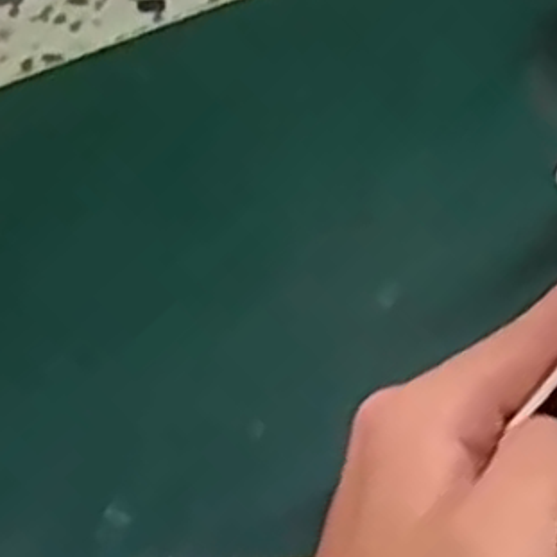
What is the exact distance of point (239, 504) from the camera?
0.329 metres

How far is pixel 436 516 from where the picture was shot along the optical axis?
237 mm

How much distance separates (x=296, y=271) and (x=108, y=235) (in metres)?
0.061

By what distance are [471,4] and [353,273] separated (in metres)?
0.116

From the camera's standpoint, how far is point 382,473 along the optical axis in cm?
25.6

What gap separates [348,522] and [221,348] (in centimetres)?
10.0

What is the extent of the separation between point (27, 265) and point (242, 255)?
0.223 ft

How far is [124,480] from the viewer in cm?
33.3

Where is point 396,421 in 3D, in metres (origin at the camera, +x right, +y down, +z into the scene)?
(0.028, 0.034, 0.264)

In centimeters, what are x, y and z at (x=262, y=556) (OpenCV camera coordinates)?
(-0.5, 8.0, 32.1)

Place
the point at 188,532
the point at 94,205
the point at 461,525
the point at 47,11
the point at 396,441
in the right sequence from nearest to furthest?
1. the point at 461,525
2. the point at 396,441
3. the point at 188,532
4. the point at 94,205
5. the point at 47,11

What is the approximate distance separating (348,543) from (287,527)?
0.073 metres

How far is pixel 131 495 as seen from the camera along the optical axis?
13.02 inches

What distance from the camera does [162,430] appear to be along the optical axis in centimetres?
33.7

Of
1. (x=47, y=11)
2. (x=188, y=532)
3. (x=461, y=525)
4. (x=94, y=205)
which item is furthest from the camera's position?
(x=47, y=11)

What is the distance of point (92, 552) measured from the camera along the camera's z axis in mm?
324

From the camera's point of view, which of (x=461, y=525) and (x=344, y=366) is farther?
(x=344, y=366)

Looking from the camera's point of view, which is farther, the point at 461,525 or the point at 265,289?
the point at 265,289

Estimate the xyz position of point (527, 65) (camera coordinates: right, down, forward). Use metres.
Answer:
(0.087, -0.074, 0.384)

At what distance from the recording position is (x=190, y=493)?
33.0 centimetres

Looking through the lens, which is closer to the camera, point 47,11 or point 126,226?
point 126,226

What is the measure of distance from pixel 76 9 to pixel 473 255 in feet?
0.585

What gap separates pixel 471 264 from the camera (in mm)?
351
